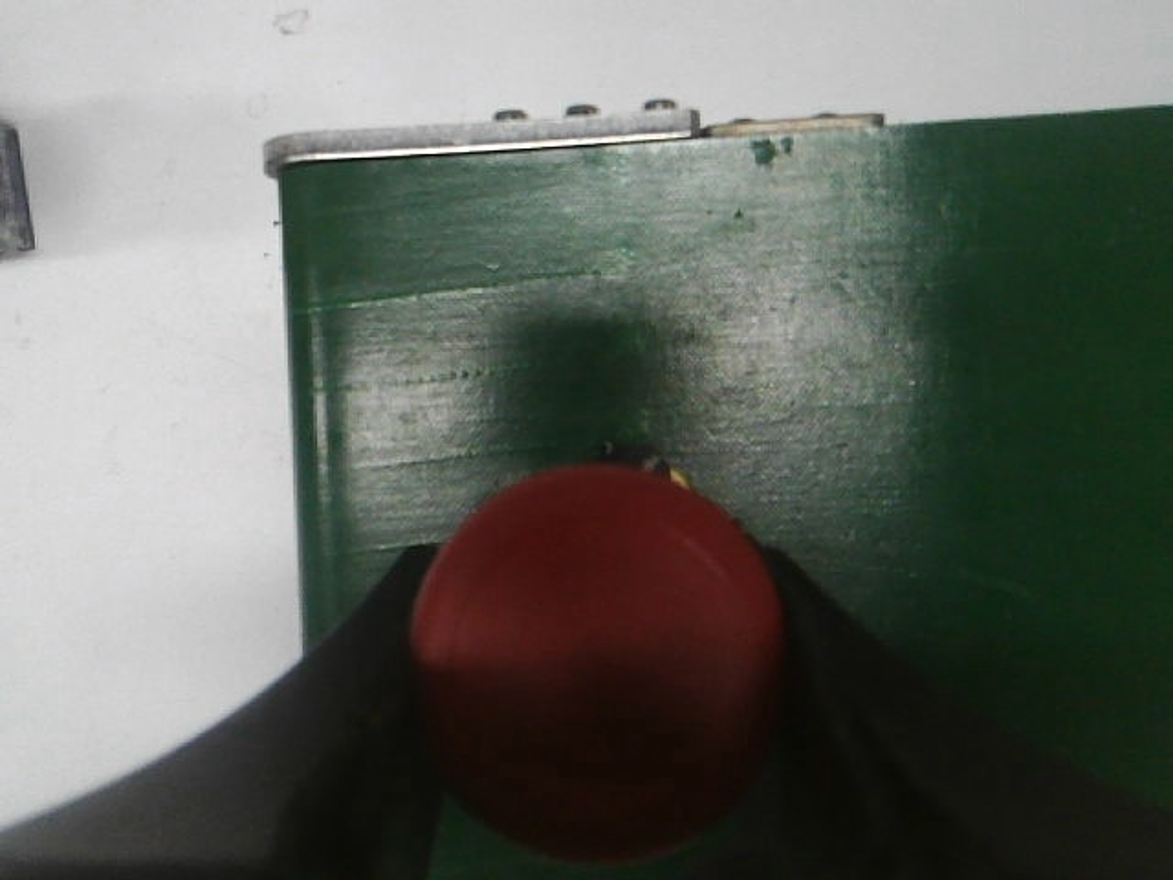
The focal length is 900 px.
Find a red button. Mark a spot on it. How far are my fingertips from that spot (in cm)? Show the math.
Where the fingertips would meet: at (584, 659), depth: about 11.6 cm
Red button: at (596, 631), depth: about 9.3 cm
Ahead = object depth - fingertip depth = 9.3 - 11.6 = -2.3 cm
Right of the fingertips: about 0.1 cm
Down from the fingertips: about -0.9 cm
Straight-line distance = sqrt(ahead^2 + right^2 + down^2) = sqrt((-2.3)^2 + 0.1^2 + (-0.9)^2) = 2.5 cm
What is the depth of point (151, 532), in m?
0.237
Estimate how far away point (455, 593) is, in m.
0.095
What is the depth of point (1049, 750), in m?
0.162
